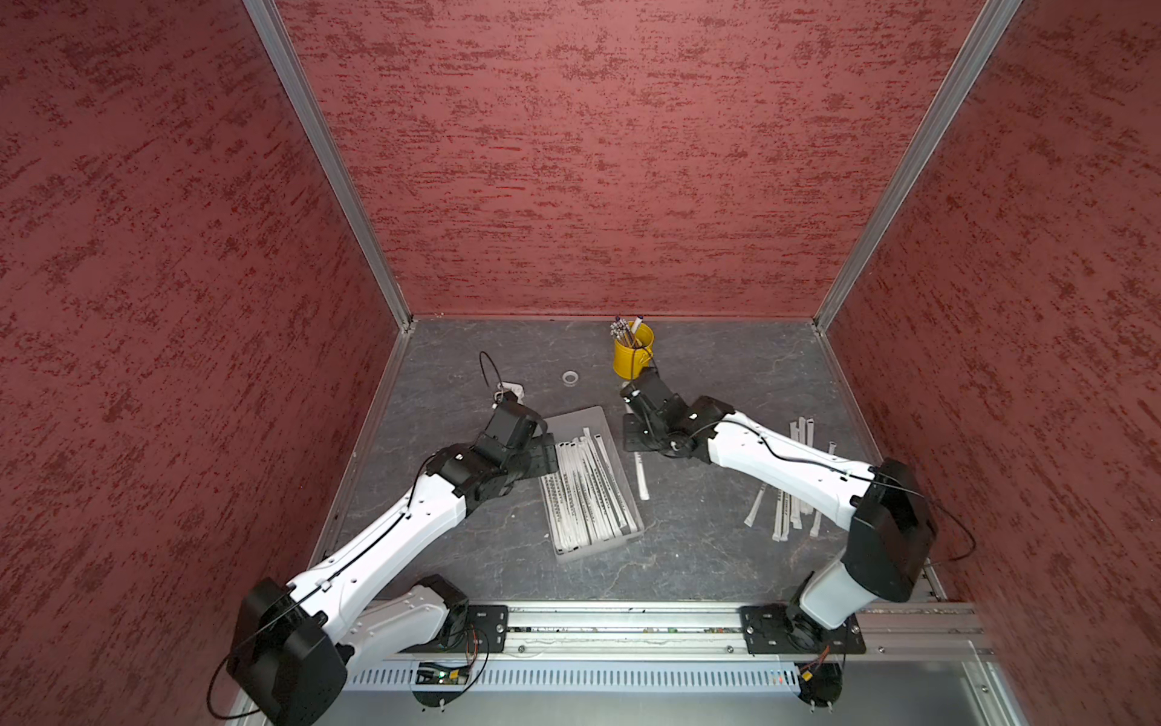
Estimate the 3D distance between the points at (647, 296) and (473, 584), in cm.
80.4
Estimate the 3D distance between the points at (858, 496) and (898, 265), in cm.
74.7
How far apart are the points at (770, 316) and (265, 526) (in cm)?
126.4
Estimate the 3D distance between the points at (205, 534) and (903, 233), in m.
1.385
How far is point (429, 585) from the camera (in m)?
0.661
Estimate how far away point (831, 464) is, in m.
0.489
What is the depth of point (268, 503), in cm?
75.7
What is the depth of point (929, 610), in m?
0.789
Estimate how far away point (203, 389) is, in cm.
62.4
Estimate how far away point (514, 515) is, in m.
0.882
